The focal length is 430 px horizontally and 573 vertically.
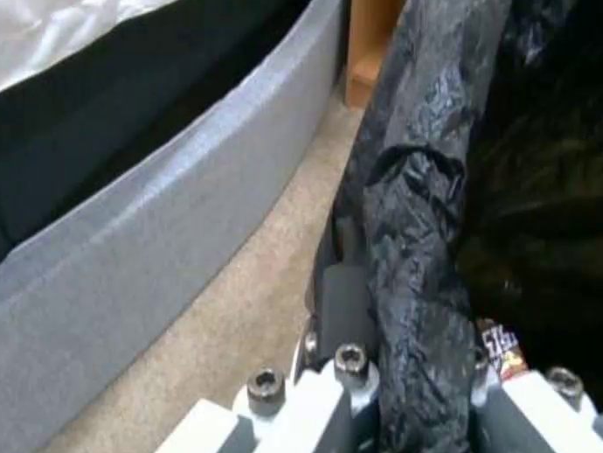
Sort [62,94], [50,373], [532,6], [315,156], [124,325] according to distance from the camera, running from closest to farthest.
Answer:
1. [532,6]
2. [62,94]
3. [50,373]
4. [124,325]
5. [315,156]

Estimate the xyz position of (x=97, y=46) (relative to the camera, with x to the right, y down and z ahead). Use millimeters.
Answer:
(-197, -131, 441)

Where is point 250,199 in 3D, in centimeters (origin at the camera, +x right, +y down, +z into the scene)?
(-7.8, -3.1, 69.1)

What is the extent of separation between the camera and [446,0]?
0.12 m

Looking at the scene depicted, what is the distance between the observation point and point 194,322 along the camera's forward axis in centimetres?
63.5

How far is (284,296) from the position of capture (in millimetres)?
668

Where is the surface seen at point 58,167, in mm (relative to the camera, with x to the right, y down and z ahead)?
(-242, -44, 452)

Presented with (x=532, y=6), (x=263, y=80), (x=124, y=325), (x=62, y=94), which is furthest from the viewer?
(x=263, y=80)

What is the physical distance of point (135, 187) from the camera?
0.52 m

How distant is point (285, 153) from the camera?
2.515 feet

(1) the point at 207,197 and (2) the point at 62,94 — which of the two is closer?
(2) the point at 62,94

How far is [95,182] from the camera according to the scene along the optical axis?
49.5cm

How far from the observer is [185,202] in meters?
0.57

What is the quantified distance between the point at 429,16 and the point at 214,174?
19.84 inches

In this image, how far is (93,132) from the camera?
473 millimetres

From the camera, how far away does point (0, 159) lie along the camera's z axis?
0.41 metres

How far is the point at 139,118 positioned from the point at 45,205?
123 millimetres

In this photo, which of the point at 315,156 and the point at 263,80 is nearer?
the point at 263,80

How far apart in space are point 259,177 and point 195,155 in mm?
142

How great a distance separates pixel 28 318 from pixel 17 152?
126 millimetres

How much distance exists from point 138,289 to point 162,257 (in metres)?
0.04

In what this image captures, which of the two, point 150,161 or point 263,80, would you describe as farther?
point 263,80

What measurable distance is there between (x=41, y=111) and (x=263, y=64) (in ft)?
1.15
